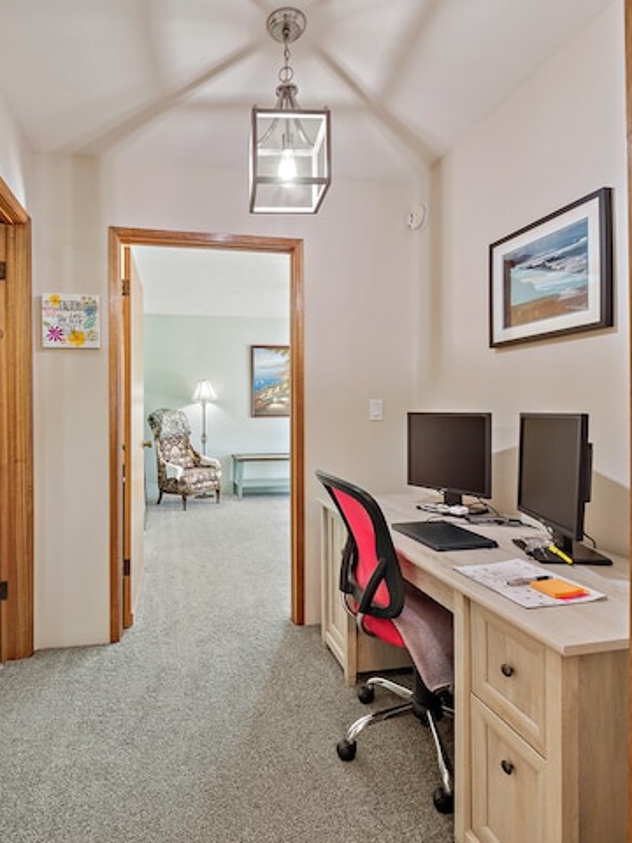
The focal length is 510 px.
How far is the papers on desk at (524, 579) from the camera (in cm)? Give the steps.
Edges: (455, 568), (606, 598)
True size: about 39.0 cm
Size in the image = sqrt((606 - 455)^2 + (598 - 568)^2) = 154 px
Depth = focal length * true size / size in the image = 510 * 39.0 / 154 = 129.2 cm
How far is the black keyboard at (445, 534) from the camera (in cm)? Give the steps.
Edges: (393, 525), (497, 546)
True size: about 37.1 cm
Size in the image = sqrt((497 - 393)^2 + (546 - 525)^2) = 106 px
Depth = focal length * true size / size in the image = 510 * 37.1 / 106 = 178.5 cm
